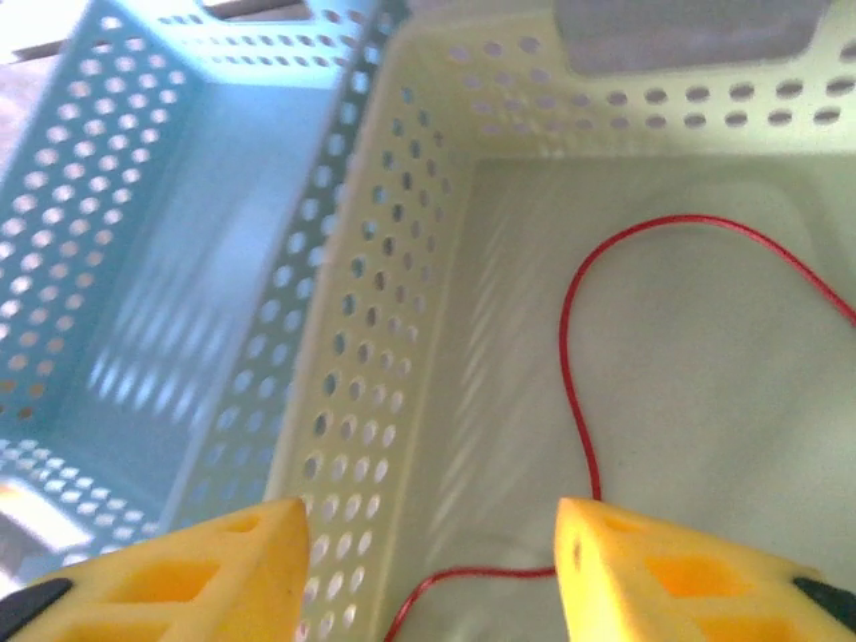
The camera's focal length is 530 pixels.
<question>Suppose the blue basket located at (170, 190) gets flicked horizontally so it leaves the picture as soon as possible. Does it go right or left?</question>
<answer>left</answer>
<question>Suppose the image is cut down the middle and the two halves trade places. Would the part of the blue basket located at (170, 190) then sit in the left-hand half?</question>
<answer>no</answer>
